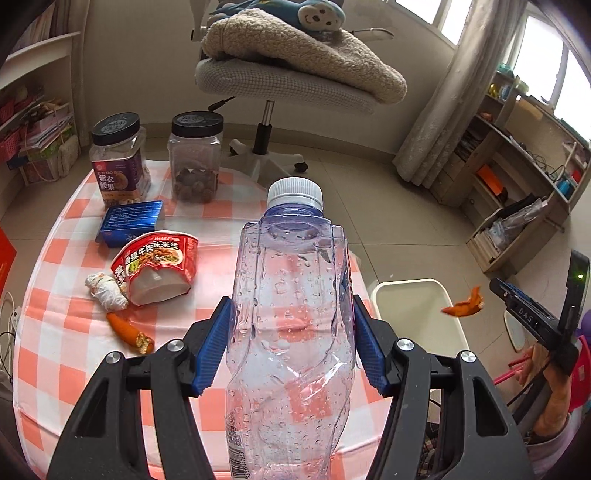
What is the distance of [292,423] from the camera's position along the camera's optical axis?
0.230 ft

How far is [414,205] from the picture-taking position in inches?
47.70

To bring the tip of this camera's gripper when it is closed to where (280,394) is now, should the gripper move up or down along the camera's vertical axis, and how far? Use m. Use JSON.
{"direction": "down", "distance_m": 0.024}

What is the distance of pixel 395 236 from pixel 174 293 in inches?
36.78

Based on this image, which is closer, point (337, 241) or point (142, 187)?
point (337, 241)

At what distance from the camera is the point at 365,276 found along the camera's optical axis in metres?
0.76

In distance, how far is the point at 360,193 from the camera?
110.5 centimetres

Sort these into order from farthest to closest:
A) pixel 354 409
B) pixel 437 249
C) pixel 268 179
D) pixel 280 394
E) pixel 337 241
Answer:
pixel 437 249
pixel 268 179
pixel 354 409
pixel 337 241
pixel 280 394

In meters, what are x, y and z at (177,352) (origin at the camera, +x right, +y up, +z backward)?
(-0.040, -0.038, -0.068)

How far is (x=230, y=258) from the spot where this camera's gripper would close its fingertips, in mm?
245

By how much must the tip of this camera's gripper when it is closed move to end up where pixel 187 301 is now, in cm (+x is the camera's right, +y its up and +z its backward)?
(-14.5, -4.6, -15.9)

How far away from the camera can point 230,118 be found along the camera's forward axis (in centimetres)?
109.3

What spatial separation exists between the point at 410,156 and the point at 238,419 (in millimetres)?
1496

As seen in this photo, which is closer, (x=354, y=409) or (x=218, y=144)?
(x=354, y=409)

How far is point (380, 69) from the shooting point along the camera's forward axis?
1.370 ft

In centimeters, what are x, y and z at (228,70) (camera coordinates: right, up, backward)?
(-12.1, 33.7, -33.3)

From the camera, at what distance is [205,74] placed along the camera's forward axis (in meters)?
0.34

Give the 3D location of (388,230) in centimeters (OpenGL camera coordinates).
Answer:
(44.6, 6.6, -97.5)

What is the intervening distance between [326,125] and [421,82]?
732mm

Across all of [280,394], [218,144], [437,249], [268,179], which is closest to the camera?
[280,394]

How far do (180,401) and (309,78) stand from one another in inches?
21.42

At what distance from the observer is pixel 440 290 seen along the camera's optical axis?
17.05 inches

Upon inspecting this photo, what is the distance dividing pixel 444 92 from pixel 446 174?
23.67 inches

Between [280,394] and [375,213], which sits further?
[375,213]

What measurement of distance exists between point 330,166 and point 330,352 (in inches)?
48.69

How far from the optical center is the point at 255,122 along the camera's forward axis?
1.15m

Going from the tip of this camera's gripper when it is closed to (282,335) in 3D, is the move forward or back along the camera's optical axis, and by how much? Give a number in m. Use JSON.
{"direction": "back", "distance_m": 0.042}
